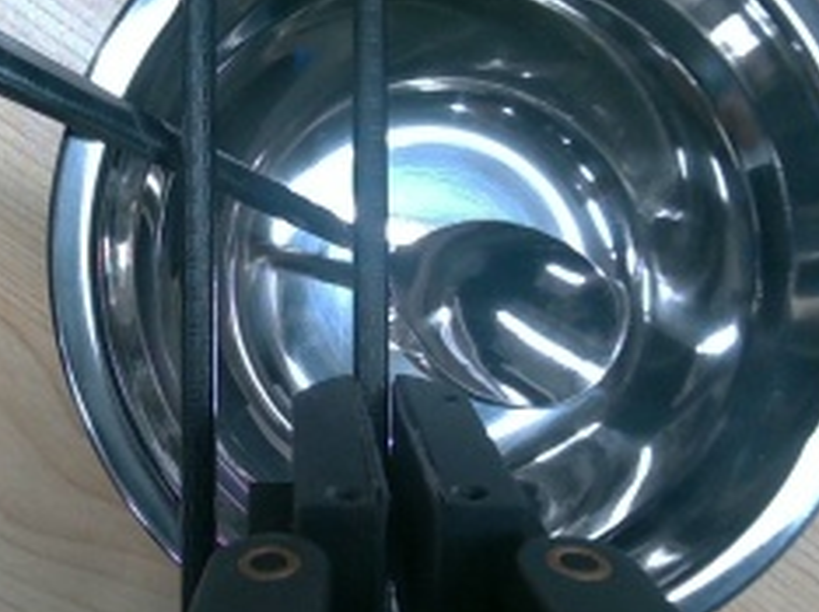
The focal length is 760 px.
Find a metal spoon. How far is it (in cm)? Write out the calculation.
Pixel: (505, 309)
Edges: (509, 225), (509, 403)
Size in the image = 403 - 225 = 178 px
Real size ~ 3.6 cm
Depth = focal length * real size / size in the image = 760 * 3.6 / 178 = 15.4 cm
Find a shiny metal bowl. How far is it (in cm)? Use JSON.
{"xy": [635, 113], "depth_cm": 14.7}
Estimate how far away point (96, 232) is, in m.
0.12
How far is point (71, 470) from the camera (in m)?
0.17
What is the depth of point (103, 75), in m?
0.12
